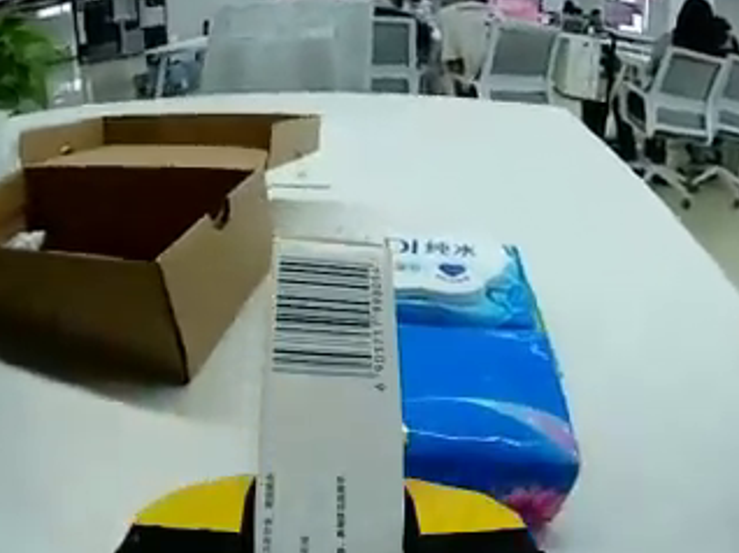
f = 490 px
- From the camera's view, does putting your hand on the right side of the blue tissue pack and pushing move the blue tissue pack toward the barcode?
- yes
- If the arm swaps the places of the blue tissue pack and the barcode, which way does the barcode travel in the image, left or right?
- right
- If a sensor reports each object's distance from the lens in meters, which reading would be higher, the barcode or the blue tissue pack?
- the blue tissue pack
